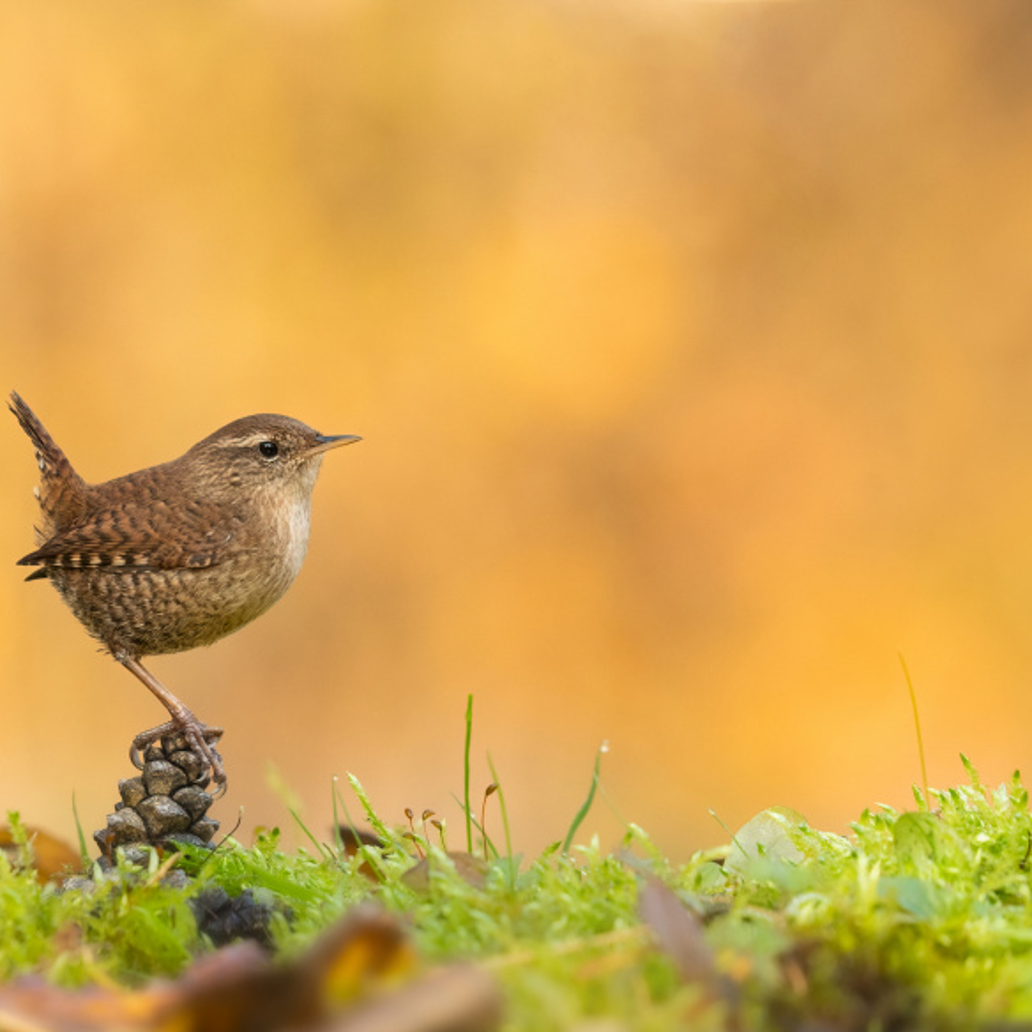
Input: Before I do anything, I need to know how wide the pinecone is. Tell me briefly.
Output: The pinecone: about 0.028 m.
